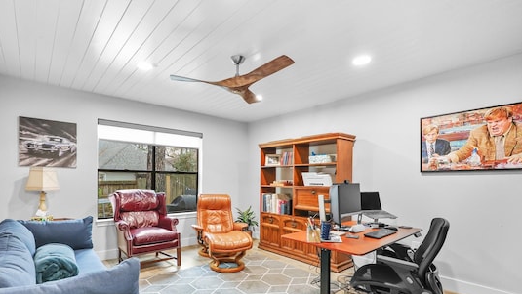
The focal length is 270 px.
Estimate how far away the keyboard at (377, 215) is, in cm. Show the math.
Edge pixels: (362, 215), (395, 215)
True size ≈ 36.0 cm
Size in pixels = 395 − 362 = 33 px
Distance = focal length × true size ÷ size in pixels = 270 × 36.0 ÷ 33 = 294.5 cm
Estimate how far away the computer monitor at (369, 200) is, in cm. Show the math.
Edge pixels: (360, 201), (380, 201)
True size ≈ 24.3 cm
Size in pixels = 380 − 360 = 20 px
Distance = focal length × true size ÷ size in pixels = 270 × 24.3 ÷ 20 = 328.1 cm
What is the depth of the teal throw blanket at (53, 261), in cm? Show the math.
Edge pixels: (34, 263), (77, 263)
True size ≈ 27.5 cm
Size in pixels = 77 − 34 = 43 px
Distance = focal length × true size ÷ size in pixels = 270 × 27.5 ÷ 43 = 172.7 cm
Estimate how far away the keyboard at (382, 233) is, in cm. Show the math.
Edge pixels: (365, 237), (396, 229)
True size ≈ 30.6 cm
Size in pixels = √((396 − 365)² + (237 − 229)²) = 32 px
Distance = focal length × true size ÷ size in pixels = 270 × 30.6 ÷ 32 = 258.2 cm
